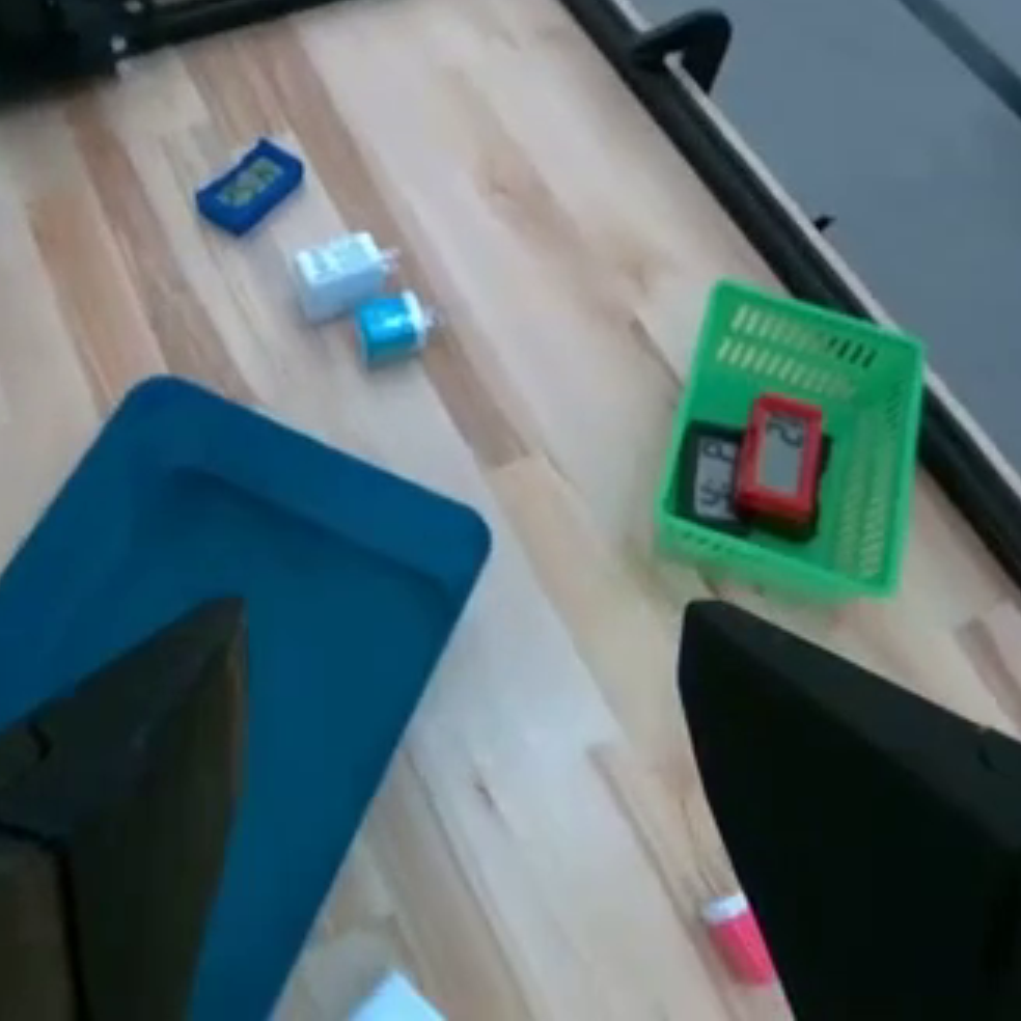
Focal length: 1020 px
Pushing the basket @ (792, 350) leftward: does that bring it nearer the image centre?
=> yes
From the middle of the image, which direction, right or left, should a sideways sweep go so that it meets the red rectangle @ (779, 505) on its way to the border?
=> right
For the basket @ (792, 350) to be kept by the crop, which half of the frame should be trimmed off, right or left?
=> left
